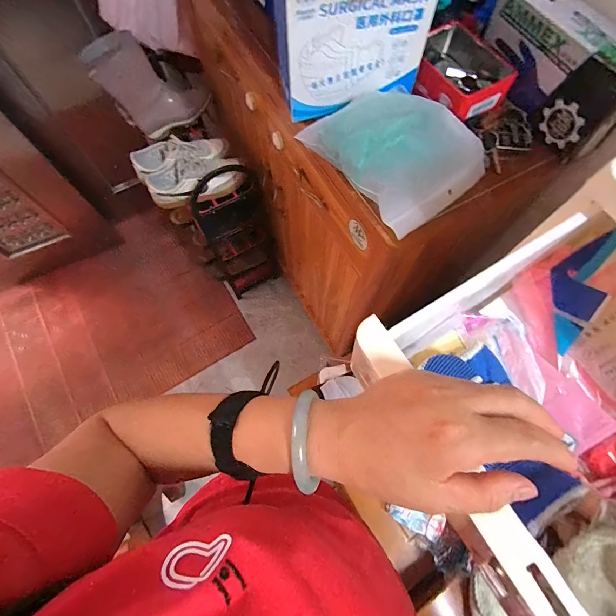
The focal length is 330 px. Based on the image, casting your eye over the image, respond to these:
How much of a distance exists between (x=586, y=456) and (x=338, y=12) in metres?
0.567

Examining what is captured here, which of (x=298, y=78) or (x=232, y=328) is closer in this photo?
(x=298, y=78)

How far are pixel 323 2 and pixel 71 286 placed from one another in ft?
5.217

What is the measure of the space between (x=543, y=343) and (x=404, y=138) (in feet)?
0.939

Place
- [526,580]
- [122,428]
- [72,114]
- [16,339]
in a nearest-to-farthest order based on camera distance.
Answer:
1. [526,580]
2. [122,428]
3. [72,114]
4. [16,339]

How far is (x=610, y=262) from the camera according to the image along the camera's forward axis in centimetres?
33.0

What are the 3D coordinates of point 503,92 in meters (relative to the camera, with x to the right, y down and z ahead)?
(0.305, -0.336, 0.518)

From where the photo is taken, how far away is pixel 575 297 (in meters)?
0.316

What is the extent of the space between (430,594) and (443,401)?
2.422ft

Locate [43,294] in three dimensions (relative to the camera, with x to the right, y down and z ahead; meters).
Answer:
(-1.193, -0.060, 1.504)

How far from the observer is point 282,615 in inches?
6.76

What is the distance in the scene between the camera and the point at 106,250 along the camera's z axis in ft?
5.029

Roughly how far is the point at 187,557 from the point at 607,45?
2.209ft

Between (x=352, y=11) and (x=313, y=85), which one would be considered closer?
(x=352, y=11)

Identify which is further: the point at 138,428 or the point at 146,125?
the point at 146,125

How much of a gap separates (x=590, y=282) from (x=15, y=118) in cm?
162.7

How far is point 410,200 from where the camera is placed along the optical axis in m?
0.417

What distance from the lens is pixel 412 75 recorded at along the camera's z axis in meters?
0.518

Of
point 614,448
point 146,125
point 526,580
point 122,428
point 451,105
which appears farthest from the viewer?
point 146,125

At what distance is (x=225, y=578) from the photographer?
0.171 meters

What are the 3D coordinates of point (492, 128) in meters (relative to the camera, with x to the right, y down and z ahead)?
(0.289, -0.281, 0.523)

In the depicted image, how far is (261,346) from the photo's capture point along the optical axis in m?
1.469

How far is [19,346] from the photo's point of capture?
137.5 centimetres
